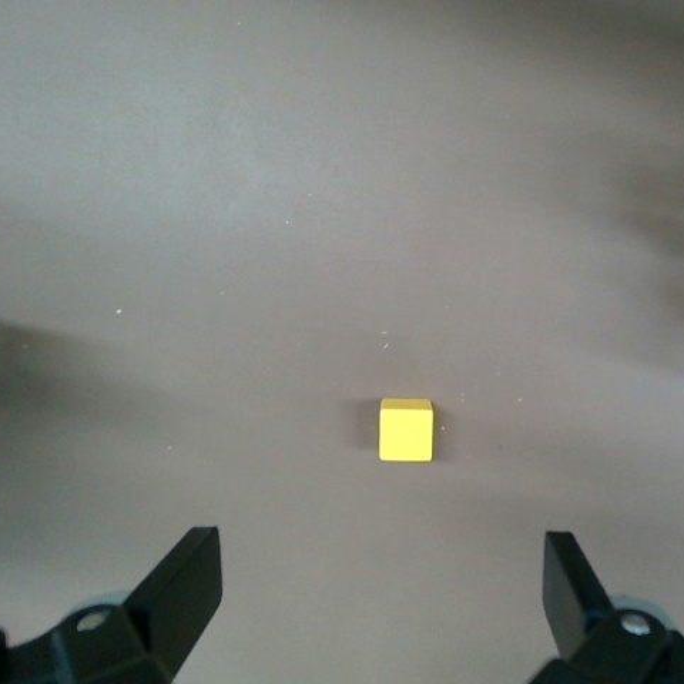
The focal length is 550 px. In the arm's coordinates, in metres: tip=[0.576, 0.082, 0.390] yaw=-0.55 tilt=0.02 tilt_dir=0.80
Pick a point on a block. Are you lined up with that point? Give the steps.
Block: at (406, 419)
Going straight down, the gripper lands at: (407, 366)
Gap right in the image ≈ -0.001 m
Gap up in the image ≈ -0.043 m
Image right, in the arm's axes = (cos(yaw), sin(yaw)) = (cos(-0.55), sin(-0.55)) = (0.853, -0.523)
Image up, in the arm's axes = (-sin(yaw), cos(yaw)) = (0.523, 0.853)
Move = gap right × image right + gap up × image up = -0.001 × (0.853, -0.523) + (-0.043) × (0.523, 0.853) = (-0.023, -0.036) m
New position = tip + move = (0.576, 0.082) + (-0.023, -0.036) = (0.553, 0.046) m
Distance to move = √((-0.023)² + (-0.036)²) = 0.043 m
Lined up (within 0.02 m)? 0.043 ≥ 0.02, so no
